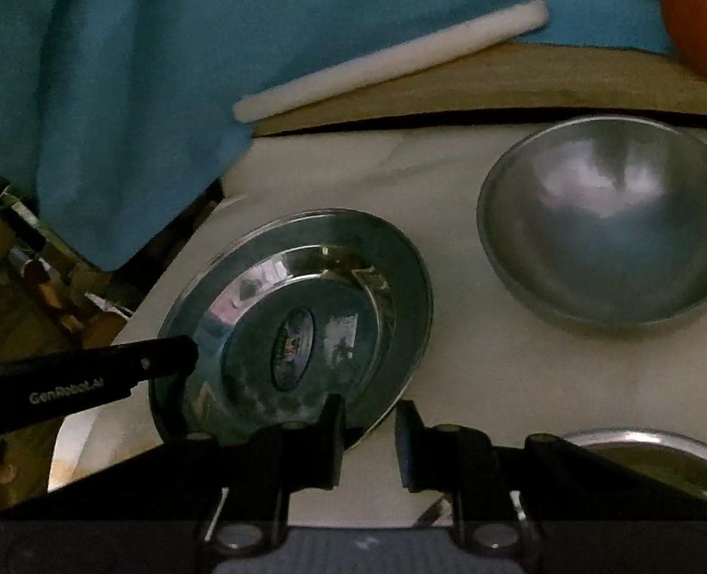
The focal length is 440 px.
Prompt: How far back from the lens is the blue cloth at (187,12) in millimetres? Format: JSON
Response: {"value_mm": 240}

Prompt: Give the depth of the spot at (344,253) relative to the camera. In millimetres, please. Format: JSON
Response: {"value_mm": 208}

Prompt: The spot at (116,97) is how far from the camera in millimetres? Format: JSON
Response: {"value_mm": 228}

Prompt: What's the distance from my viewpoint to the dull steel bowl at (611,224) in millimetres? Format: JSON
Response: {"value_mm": 177}

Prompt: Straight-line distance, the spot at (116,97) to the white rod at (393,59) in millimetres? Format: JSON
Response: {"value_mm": 176}

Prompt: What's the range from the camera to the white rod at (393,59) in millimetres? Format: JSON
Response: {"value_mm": 251}

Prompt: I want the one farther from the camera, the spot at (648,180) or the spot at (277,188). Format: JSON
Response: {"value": "spot at (277,188)"}

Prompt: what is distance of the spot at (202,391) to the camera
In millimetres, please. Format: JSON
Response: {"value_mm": 192}

